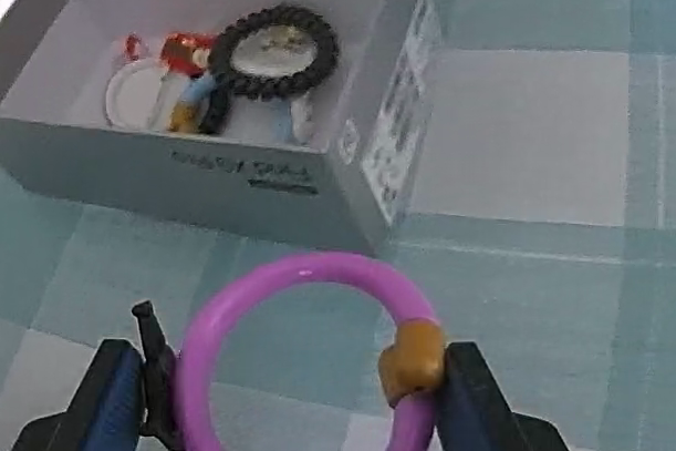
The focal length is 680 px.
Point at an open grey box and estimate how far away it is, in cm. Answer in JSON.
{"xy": [165, 176], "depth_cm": 23.0}
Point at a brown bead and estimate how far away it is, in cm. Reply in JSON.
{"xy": [408, 361], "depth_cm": 11.0}
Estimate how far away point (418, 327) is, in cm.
11.4
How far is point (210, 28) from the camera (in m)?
0.308
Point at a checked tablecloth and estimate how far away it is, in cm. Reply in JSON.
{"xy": [641, 209], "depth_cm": 20.0}
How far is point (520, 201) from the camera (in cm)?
21.9
